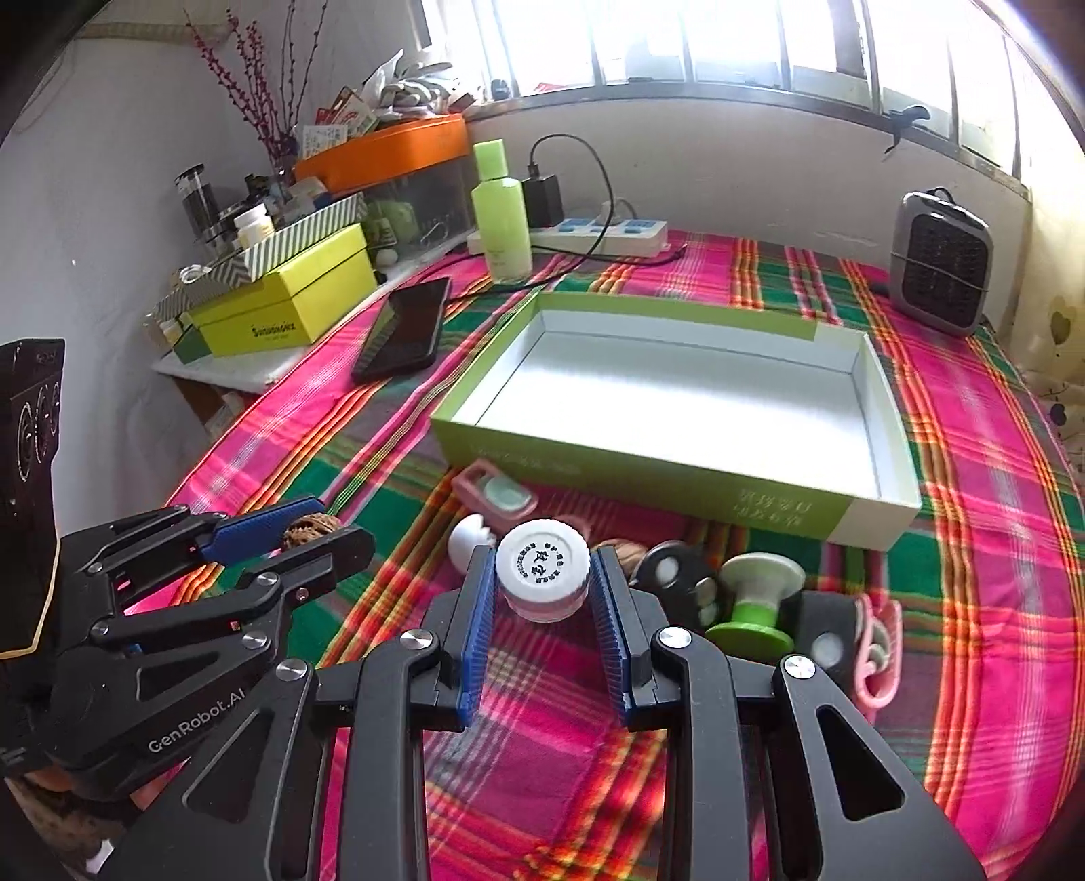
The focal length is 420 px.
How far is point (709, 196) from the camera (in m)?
0.487
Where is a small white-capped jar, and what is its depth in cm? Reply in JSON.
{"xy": [542, 570], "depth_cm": 11.2}
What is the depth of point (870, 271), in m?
0.357
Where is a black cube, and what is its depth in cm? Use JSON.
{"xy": [826, 644], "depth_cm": 11.0}
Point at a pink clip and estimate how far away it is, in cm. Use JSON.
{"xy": [498, 492], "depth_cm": 18.5}
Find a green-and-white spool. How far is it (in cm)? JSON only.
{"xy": [755, 604], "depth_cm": 12.6}
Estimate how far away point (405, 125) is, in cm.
41.2
